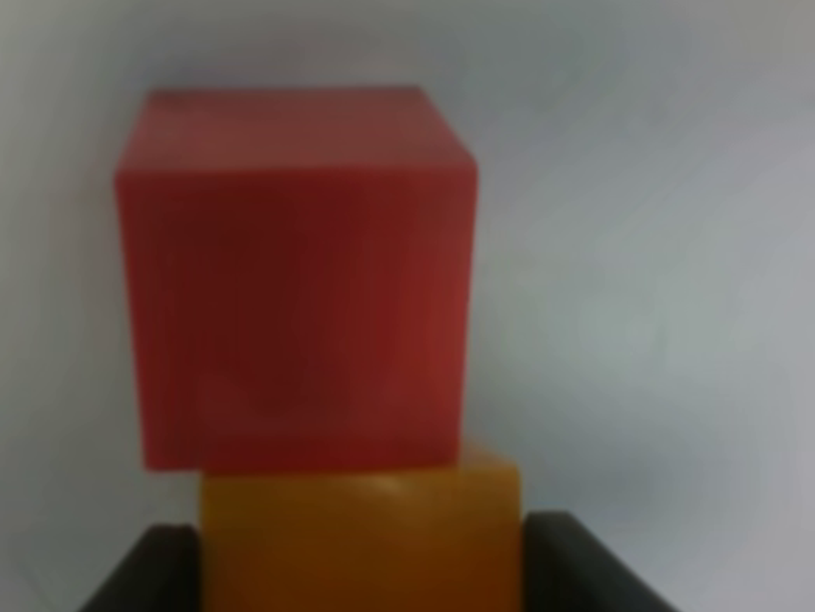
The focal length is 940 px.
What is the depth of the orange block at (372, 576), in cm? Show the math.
Physical size ≈ 3.9 cm
Edge pixels: (202, 579), (519, 575)
Apparent size = √((519 − 202)² + (579 − 575)²) = 317 px
Depth = focal length × physical size / apparent size = 940 × 3.9 / 317 = 11.6 cm
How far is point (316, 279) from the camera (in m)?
0.106
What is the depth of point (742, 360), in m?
0.168
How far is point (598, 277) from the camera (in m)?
0.158
